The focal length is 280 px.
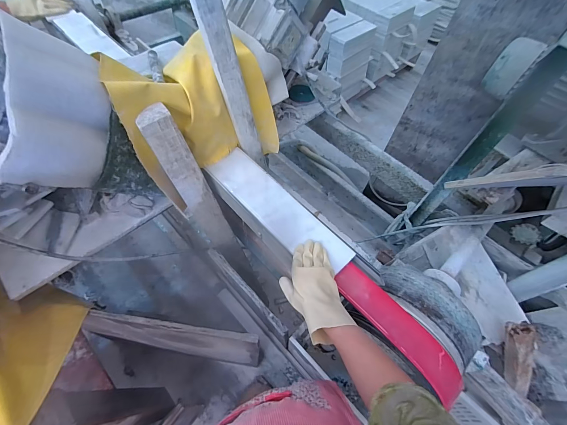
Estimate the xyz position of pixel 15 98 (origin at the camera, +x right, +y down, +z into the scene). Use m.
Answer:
(-0.369, -0.157, 0.391)

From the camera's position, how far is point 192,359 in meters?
1.175

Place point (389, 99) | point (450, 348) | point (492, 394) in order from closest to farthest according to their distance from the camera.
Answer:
point (450, 348)
point (492, 394)
point (389, 99)

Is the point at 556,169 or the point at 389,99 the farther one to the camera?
the point at 389,99

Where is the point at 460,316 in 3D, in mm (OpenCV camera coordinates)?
(359, 212, 576)

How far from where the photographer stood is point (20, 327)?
0.610m

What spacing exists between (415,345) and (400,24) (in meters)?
1.921

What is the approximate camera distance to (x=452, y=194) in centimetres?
105.7

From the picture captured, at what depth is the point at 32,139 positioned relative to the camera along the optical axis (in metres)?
0.412

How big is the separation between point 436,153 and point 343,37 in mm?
798

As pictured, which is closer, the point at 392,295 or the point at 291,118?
the point at 392,295

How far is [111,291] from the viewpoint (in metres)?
1.283

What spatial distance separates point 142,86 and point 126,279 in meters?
1.055

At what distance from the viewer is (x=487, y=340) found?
0.864 metres

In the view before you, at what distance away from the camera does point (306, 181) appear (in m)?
1.719

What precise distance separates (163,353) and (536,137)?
58.53 inches

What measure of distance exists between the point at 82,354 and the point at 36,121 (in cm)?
78.0

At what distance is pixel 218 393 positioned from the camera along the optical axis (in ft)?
3.672

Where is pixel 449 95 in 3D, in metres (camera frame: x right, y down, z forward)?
(0.614, -0.435, 1.051)

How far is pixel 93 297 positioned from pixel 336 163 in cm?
147.2

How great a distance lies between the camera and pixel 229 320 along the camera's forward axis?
129.5cm

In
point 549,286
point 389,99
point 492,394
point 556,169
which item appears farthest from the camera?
point 389,99

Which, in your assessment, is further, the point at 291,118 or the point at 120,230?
the point at 291,118
